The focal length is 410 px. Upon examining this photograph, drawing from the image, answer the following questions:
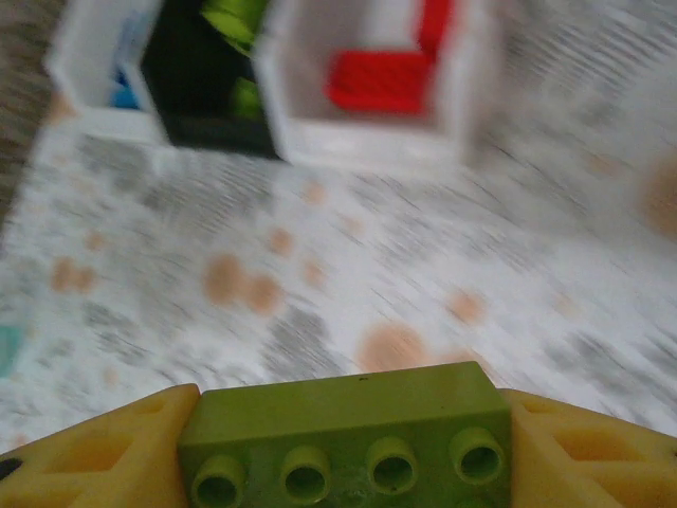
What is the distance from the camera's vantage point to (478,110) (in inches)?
8.96

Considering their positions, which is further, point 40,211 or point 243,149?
point 40,211

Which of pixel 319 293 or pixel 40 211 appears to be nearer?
pixel 319 293

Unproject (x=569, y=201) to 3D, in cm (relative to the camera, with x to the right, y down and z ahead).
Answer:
(12.2, -2.8, 21.9)

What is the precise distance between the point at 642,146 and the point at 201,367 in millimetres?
311

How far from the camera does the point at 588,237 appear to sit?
0.21m

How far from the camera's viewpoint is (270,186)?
0.32m

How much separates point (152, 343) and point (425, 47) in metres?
0.30

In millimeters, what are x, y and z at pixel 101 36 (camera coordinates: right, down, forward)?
(-220, -199, 374)

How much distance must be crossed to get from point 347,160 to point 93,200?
1.011 ft

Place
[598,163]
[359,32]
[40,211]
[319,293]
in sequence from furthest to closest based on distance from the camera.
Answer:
[40,211] → [359,32] → [319,293] → [598,163]

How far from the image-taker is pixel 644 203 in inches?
8.00

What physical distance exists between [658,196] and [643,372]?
8.5cm

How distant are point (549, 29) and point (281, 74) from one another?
16.2 centimetres

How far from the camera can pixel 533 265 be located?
8.67 inches

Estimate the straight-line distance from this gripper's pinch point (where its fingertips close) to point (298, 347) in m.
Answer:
0.18

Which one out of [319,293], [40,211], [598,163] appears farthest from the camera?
[40,211]

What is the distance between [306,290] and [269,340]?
0.04 m

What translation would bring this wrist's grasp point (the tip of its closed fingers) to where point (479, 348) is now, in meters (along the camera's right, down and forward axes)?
(0.074, 0.016, 0.130)

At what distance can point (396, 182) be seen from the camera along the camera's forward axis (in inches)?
10.55

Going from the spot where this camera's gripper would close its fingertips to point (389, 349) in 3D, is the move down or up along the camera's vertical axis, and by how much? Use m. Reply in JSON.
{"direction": "down", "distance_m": 0.022}

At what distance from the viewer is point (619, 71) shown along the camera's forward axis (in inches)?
8.71

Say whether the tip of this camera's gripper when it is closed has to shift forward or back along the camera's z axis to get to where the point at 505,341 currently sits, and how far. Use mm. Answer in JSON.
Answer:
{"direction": "forward", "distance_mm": 125}

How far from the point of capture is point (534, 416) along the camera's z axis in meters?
0.07

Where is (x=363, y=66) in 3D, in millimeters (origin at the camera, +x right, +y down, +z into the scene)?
(14, -121, 266)

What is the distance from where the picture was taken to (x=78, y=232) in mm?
420
